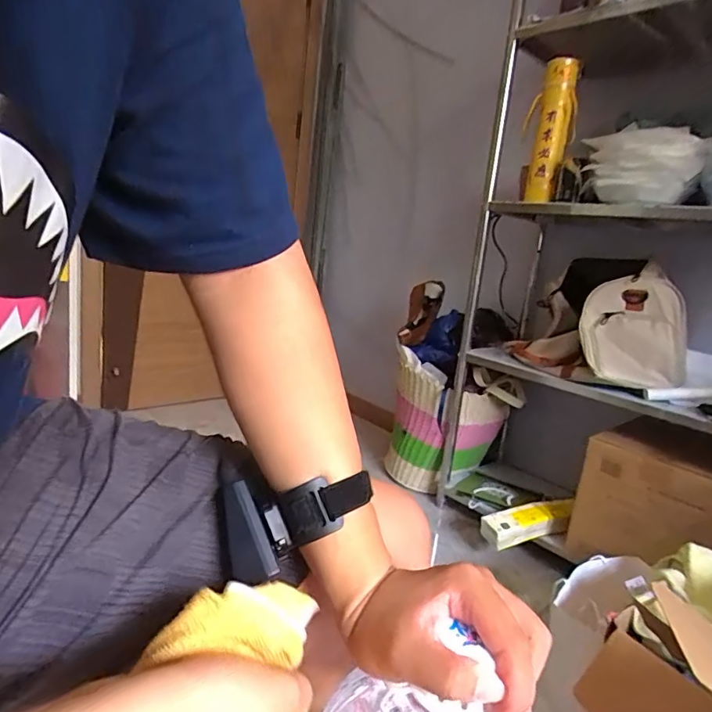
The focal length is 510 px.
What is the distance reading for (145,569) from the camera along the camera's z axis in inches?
12.87

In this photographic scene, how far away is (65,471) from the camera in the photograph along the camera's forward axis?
1.114 feet

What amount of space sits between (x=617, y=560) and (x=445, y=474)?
59.8 centimetres

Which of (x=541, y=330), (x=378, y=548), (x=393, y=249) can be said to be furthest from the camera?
(x=393, y=249)

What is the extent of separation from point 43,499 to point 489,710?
0.294 m

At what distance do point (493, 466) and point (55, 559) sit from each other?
1.552 m

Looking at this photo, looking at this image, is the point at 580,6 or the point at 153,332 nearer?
the point at 580,6

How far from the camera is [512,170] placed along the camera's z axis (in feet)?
4.156

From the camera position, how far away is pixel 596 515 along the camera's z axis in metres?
1.136

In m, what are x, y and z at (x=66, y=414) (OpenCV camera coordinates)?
(-0.222, 0.045, 0.388)

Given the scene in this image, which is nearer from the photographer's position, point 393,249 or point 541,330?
point 541,330

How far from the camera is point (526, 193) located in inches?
49.44

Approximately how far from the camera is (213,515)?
0.357m

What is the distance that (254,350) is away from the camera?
1.073 ft

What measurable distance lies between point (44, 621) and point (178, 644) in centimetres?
11.0

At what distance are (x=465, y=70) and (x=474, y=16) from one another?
0.118m

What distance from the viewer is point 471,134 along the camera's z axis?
51.81 inches

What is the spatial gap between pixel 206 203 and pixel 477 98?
1.217 meters

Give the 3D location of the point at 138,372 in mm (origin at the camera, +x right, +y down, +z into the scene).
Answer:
(-780, 60, 1813)

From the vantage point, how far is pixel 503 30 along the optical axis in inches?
47.37

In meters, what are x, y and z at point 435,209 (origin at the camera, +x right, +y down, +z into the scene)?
(0.239, -0.442, 1.527)

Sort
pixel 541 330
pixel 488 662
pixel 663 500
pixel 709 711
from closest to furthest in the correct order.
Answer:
pixel 488 662
pixel 709 711
pixel 663 500
pixel 541 330

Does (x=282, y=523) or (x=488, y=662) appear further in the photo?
(x=282, y=523)
